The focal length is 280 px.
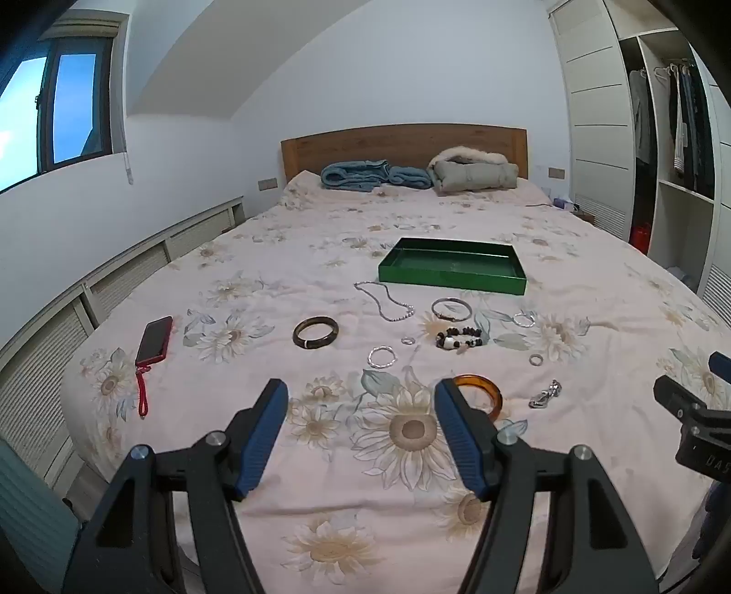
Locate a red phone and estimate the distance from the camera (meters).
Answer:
(154, 341), 0.472 meters

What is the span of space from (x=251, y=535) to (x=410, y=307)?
413 millimetres

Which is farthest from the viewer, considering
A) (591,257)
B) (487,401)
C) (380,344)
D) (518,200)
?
(518,200)

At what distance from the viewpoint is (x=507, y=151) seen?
164.1 centimetres

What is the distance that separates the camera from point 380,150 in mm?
1789

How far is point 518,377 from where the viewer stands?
0.312 meters

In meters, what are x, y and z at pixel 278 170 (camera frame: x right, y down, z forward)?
(-0.669, -1.103, 1.991)

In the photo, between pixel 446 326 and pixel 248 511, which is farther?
pixel 446 326

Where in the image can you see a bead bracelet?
(459,338)

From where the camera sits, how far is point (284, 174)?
2.007 m

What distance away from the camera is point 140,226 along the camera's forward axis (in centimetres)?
111.5

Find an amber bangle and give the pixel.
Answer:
(489,393)

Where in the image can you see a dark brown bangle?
(315,332)

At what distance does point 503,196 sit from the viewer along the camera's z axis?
1358 mm

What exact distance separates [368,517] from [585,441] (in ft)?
0.810

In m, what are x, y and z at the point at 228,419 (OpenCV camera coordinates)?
(-0.172, 0.143, 0.310)

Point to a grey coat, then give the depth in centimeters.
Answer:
[475,174], 137.7 centimeters

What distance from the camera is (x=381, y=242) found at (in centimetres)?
81.7

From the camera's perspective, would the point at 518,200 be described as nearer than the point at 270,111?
Yes

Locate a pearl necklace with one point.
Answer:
[384, 302]

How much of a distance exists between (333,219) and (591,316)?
105.9cm

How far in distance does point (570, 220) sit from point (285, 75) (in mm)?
2176

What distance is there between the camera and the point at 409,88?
5.110 ft
